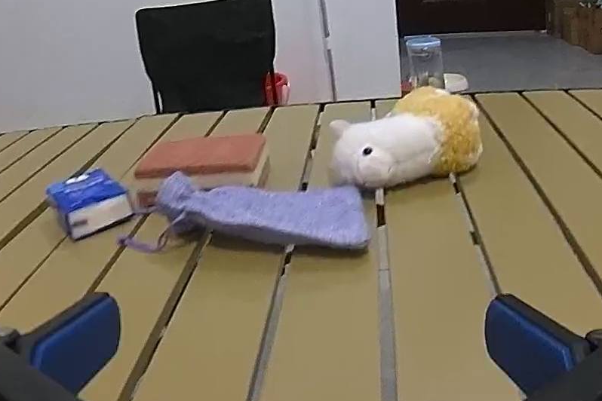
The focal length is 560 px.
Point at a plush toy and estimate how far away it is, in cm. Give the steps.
Pixel: (410, 147)
Opposite edges: (332, 150), (479, 122)
Apparent size = √((479 - 332)² + (150 - 122)²) = 150 px
True size ≈ 11.4 cm
Distance = focal length · true size / apparent size = 560 · 11.4 / 150 = 42.6 cm
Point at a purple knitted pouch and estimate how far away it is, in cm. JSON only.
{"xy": [274, 215], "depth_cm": 34.9}
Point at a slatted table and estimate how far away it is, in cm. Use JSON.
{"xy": [591, 226], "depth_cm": 32.9}
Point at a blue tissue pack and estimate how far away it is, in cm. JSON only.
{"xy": [89, 203], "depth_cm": 39.0}
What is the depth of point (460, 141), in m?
0.403
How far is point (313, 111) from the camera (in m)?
0.636
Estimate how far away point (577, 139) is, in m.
0.467
